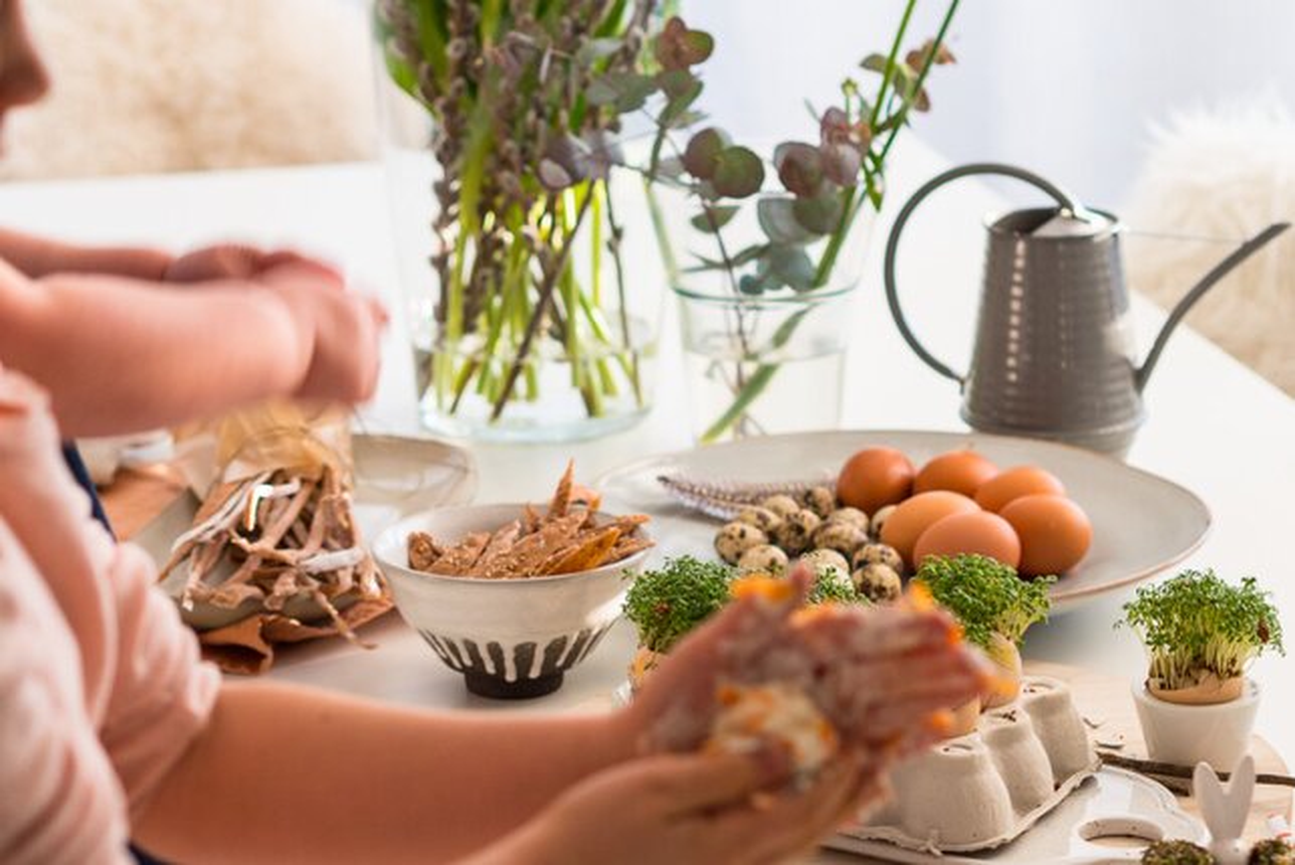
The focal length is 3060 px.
Depth comparison between the bowl with black and white stripes at (501, 608) and the metal watering can: which is farther? Tell me briefly. Answer: The metal watering can is further.
The glass vase at (521, 298) is how far from the metal watering can at (1054, 320)? Roughly is fine. Tell me briefly. Answer: approx 0.3 metres
How wide does the glass vase at (521, 298) measure? Roughly is fine. Tell me briefly. Answer: 0.2 metres
Is the breadth of the bowl with black and white stripes at (501, 608) smaller than 0.07 metres? Answer yes or no. Answer: No
I'm about to grab the metal watering can. How wide is it? Roughly is fine. Tell me briefly. Answer: I'd put it at 0.2 metres.
Give me the depth of the glass vase at (521, 298). Roughly is fine. Tell me briefly. Answer: Approximately 2.0 metres.
Next: overall length of the white ceramic plate at (1092, 479). Roughly is fine. Tell me briefly. Answer: Looks like 0.3 metres.
